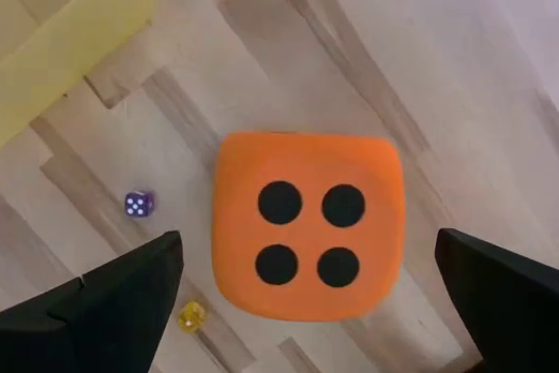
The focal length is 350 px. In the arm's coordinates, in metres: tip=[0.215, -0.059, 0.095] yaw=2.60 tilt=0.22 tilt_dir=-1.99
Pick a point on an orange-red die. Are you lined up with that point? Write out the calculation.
Orange-red die: pixel (305, 226)
Spot straight below the gripper: (312, 229)
Gap right in the image: about -0.002 m
Gap up in the image: about 0.001 m
Image right, in the arm's axes = (cos(yaw), sin(yaw)) = (cos(2.60), sin(2.60)) = (-0.857, 0.516)
Image up, in the arm's axes = (-sin(yaw), cos(yaw)) = (-0.516, -0.857)
Move = gap right * image right + gap up * image up = -0.002 * (-0.857, 0.516) + 0.001 * (-0.516, -0.857) = (0.001, -0.002) m
Target = tip + move = (0.215, -0.059) + (0.001, -0.002) = (0.216, -0.061) m
Distance to move = sqrt(0.001^2 + (-0.002)^2) = 0.002 m
Lined up (within 0.02 m)? 0.002 < 0.02, so yes
